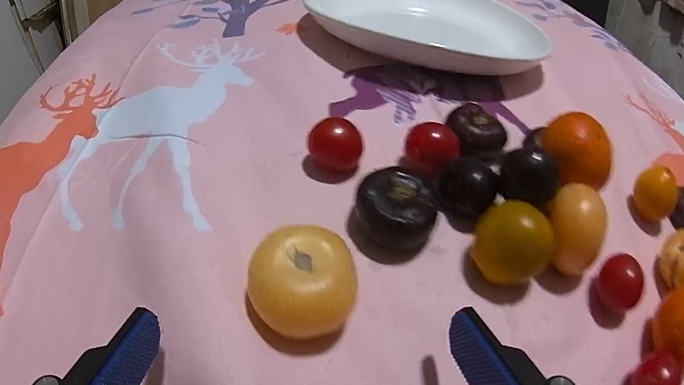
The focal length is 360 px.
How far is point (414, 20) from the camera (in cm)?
33.7
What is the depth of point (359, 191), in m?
0.158
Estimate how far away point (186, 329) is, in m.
0.134
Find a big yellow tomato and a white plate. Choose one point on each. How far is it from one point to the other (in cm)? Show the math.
Big yellow tomato: at (300, 271), depth ~ 12.3 cm
White plate: at (422, 22), depth ~ 33.4 cm
Difference in the image plane ~ 26.5 cm
Depth difference = 33.4 - 12.3 = 21.1 cm
Straight-line distance = sqrt(difference in the image plane**2 + depth difference**2) = sqrt(26.5**2 + 21.1**2) = 33.9 cm
